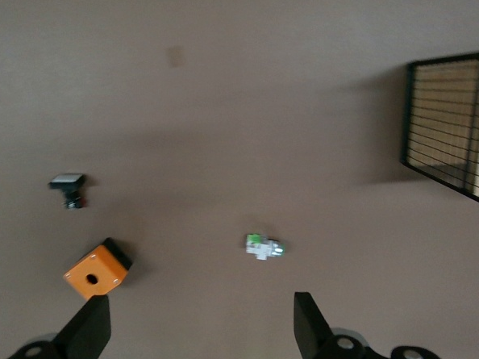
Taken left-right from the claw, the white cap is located 25.3 cm left.
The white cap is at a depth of 53.0 cm.
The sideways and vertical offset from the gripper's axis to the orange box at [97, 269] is 20.7 cm left and 12.0 cm down.
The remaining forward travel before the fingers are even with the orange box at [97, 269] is 36.2 cm.
